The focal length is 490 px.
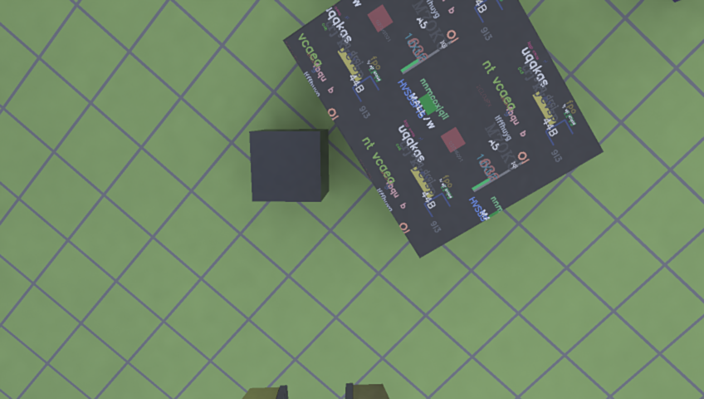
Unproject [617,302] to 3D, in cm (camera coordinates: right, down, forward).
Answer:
(13.6, 5.3, 24.9)

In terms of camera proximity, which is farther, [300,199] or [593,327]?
[593,327]

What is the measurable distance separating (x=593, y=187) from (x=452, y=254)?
76 millimetres

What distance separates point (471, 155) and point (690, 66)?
0.398ft

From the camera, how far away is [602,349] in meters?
0.254

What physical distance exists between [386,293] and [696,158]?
165 millimetres

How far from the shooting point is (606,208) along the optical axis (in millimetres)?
241

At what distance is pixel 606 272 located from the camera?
9.72 inches

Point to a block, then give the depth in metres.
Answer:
[289, 165], 0.217 metres

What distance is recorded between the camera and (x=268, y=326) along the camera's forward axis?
0.265 m

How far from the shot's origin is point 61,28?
24.5 cm

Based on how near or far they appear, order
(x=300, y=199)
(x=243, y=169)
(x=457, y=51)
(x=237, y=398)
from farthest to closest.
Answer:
1. (x=237, y=398)
2. (x=243, y=169)
3. (x=300, y=199)
4. (x=457, y=51)

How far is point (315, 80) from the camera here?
199 mm

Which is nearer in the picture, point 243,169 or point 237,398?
point 243,169

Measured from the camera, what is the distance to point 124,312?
26.9 centimetres

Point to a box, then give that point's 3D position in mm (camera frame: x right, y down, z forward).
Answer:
(444, 106), at (38, -38, 197)

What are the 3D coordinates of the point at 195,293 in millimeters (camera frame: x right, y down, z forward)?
(-85, 51, 265)

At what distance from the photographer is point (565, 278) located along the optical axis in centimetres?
24.9

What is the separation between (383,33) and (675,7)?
5.55 inches
